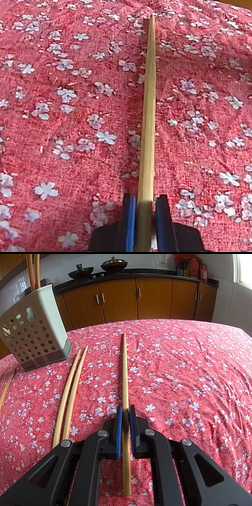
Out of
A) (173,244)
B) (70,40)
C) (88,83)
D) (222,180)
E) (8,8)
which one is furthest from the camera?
(8,8)

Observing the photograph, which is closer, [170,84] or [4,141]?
[4,141]

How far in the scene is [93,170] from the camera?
140mm

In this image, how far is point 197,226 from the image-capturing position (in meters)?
0.124

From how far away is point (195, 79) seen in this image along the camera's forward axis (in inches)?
7.60

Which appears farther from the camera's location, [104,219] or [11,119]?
[11,119]

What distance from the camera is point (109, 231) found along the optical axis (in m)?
0.091

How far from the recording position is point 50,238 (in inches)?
4.53

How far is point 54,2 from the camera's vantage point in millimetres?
251

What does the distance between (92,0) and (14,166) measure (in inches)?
7.42

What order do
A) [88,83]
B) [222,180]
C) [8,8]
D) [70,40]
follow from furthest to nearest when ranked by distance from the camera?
[8,8] > [70,40] > [88,83] > [222,180]

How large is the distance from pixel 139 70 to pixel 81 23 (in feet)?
0.245

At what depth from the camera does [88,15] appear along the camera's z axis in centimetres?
23.6

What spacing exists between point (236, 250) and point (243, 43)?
18.4cm

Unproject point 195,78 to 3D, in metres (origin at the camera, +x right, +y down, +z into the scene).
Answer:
(0.047, -0.033, 0.193)

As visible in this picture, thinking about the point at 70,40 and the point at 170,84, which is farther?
the point at 70,40

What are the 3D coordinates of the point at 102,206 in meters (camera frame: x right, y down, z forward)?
(-0.011, 0.037, 0.128)

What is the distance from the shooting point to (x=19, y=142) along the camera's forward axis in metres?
0.146

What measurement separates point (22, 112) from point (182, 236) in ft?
0.384

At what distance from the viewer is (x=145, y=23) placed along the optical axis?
0.234 meters

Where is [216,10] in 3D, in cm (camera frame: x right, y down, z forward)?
(8.9, -11.7, 26.2)

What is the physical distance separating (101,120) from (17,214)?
0.070 metres
